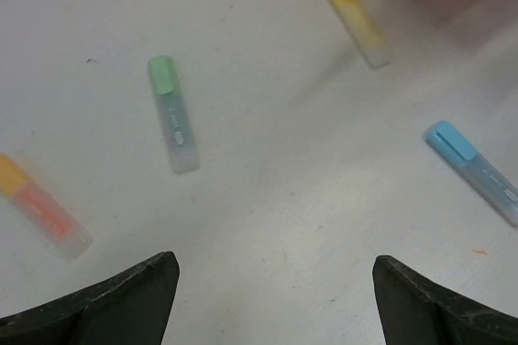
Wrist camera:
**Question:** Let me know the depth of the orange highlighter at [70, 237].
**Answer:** ~29.8 cm.

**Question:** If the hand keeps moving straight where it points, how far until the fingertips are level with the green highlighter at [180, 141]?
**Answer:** ~17.5 cm.

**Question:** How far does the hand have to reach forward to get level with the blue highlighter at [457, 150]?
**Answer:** ~17.1 cm.

